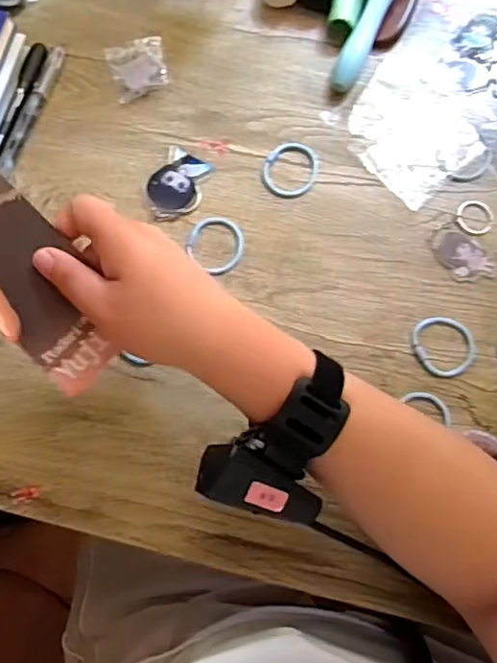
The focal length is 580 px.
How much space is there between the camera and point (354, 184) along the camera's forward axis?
19.19 inches

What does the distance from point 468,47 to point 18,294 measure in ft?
1.452

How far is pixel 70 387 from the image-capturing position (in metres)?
0.353

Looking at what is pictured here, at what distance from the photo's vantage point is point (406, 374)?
0.456m

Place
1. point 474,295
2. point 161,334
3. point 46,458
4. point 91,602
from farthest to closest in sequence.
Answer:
point 91,602, point 474,295, point 46,458, point 161,334

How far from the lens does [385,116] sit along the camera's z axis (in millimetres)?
495

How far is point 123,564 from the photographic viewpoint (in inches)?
21.45

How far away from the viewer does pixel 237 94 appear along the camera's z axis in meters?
0.504

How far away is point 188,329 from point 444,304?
0.244m

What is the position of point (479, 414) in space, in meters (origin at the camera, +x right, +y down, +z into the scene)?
(0.178, 0.064, 0.453)

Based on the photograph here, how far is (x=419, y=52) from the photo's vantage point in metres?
0.519

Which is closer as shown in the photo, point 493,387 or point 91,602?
point 493,387

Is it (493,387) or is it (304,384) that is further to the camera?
(493,387)

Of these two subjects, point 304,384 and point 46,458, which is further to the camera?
point 46,458

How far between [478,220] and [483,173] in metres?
0.046

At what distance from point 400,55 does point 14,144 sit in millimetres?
344

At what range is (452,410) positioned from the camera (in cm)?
45.4

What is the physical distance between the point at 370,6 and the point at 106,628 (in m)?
0.607

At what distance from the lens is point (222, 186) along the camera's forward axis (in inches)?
19.01

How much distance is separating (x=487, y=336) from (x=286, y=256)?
0.173 m

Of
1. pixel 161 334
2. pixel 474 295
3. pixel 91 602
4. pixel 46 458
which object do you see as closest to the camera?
pixel 161 334

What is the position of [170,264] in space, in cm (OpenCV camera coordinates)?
(-4.3, -3.7, 32.0)

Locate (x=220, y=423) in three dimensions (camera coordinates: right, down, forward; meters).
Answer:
(-0.021, 0.069, 0.443)
